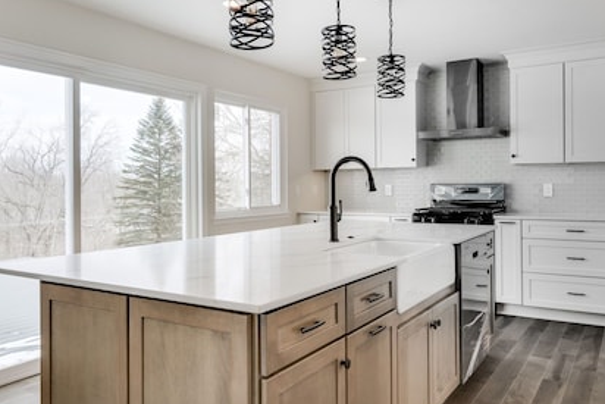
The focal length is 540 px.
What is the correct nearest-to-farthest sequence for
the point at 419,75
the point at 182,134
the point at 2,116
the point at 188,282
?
1. the point at 188,282
2. the point at 2,116
3. the point at 182,134
4. the point at 419,75

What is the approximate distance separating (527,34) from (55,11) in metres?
3.63

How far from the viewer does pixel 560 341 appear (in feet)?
13.6

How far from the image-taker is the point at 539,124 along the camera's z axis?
4955 millimetres

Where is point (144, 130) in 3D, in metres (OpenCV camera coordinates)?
(-1.25, -0.57, 4.17)

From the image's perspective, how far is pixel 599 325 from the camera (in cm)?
461

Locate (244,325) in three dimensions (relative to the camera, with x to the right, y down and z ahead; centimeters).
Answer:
(-15, 32, 140)

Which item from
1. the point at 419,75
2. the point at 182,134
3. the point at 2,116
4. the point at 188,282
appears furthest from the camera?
the point at 419,75

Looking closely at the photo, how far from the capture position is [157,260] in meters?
2.09

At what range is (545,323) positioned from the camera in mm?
4671

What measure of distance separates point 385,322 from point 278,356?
70 centimetres

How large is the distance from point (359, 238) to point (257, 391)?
1471 mm

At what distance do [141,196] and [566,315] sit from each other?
3.72 metres

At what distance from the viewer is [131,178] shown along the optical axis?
4040 millimetres

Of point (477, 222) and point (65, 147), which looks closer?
point (65, 147)

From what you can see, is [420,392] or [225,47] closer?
[420,392]

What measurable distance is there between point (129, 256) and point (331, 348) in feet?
3.27

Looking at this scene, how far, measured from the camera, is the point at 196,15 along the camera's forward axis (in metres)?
3.82

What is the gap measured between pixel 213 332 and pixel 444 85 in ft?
16.1

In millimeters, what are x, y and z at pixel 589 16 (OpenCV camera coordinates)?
(2118, -1369, 4030)

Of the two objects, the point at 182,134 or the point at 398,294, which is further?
the point at 182,134

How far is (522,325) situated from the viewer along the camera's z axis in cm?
461

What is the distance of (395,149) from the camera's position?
18.7 feet
